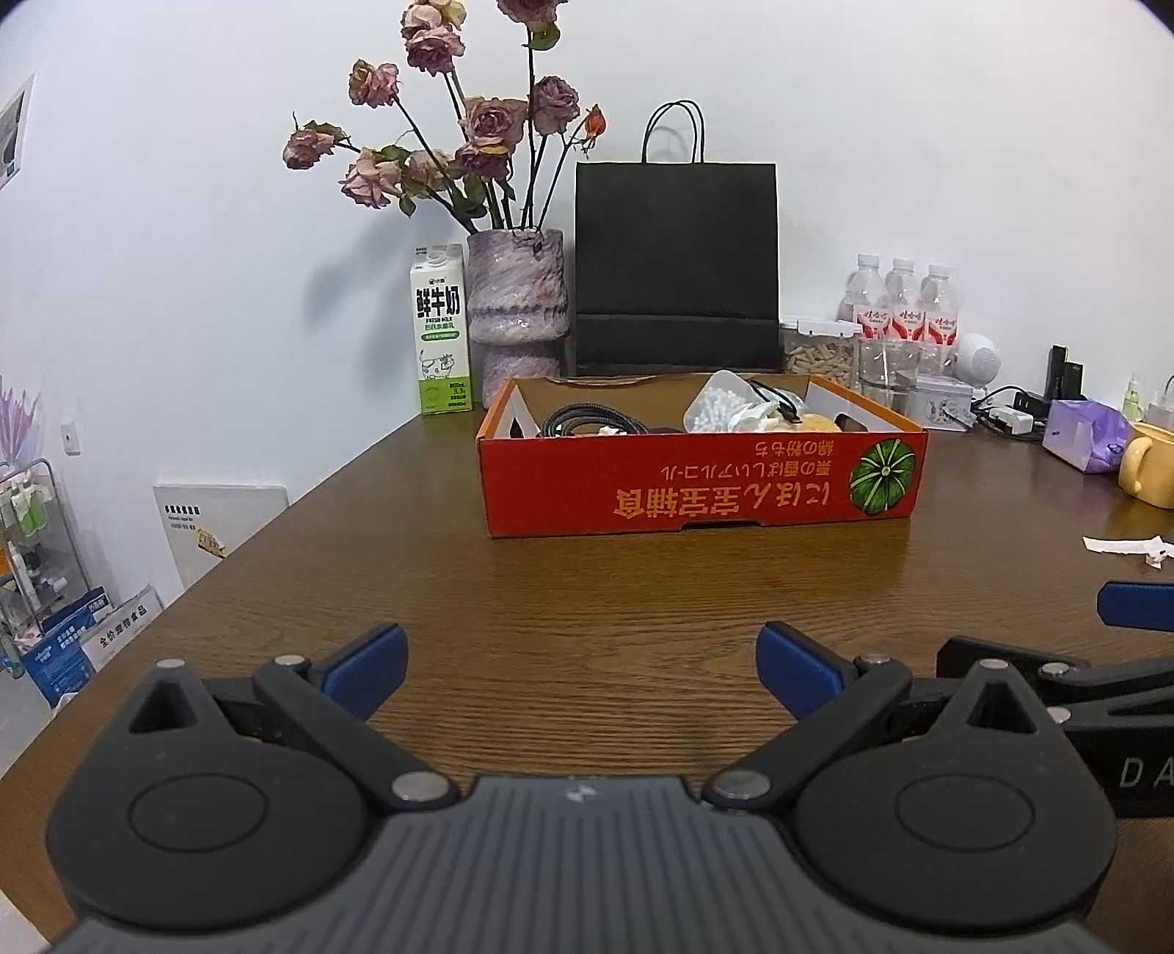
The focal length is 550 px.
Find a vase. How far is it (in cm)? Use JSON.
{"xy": [519, 319], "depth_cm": 65.8}
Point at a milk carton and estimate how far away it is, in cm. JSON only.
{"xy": [438, 269], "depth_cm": 67.1}
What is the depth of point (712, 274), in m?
0.623
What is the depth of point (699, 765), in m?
0.188
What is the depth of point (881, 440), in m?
0.348
